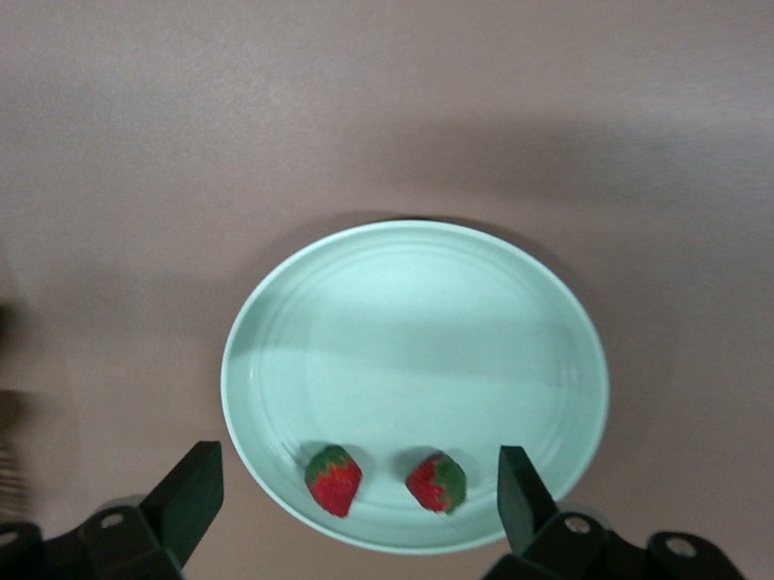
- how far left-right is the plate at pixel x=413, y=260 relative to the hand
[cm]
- 2.1 cm right
